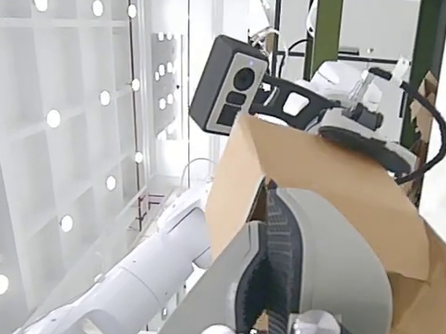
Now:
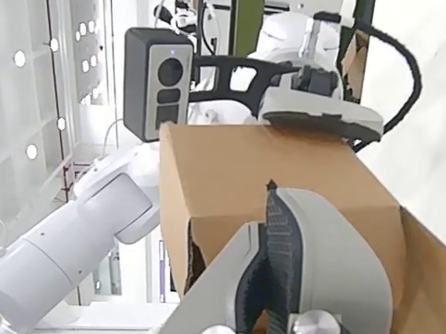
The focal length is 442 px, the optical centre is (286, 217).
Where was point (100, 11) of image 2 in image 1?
[178, 53]
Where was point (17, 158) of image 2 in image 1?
[97, 188]
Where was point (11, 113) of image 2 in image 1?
[95, 147]
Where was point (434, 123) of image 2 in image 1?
out of view
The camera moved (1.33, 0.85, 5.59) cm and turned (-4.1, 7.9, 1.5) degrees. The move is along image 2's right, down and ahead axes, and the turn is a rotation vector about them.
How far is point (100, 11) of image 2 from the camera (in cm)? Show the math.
In image 1: (178, 53)
Lens distortion: small
Without the rotation = (178, 53) rotated by (4.1, -7.9, -1.5) degrees = (101, 11)
Parallax in x = 101 - 100 = 1 px, too small to triangulate
Depth by eye ≈ 644.7 cm
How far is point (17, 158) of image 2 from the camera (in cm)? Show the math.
In image 1: (97, 188)
Lens distortion: too large to triangulate
Depth by eye ≈ 610.6 cm
